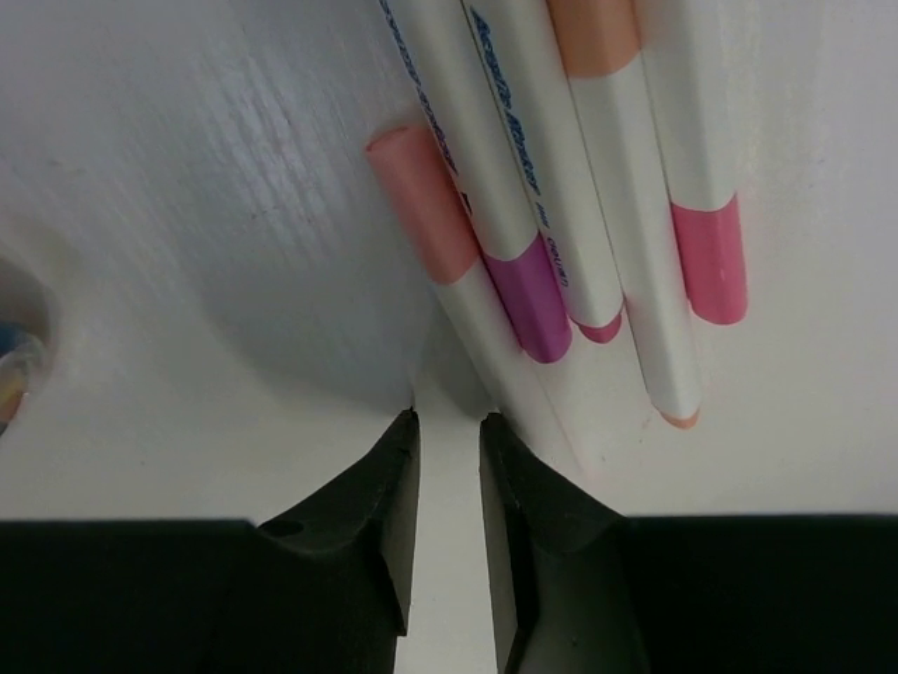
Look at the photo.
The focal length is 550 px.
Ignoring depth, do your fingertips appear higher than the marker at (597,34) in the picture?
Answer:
no
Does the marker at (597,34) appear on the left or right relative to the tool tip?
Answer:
right
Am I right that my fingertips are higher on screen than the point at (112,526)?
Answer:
yes
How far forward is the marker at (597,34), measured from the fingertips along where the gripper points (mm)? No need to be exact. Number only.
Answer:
15
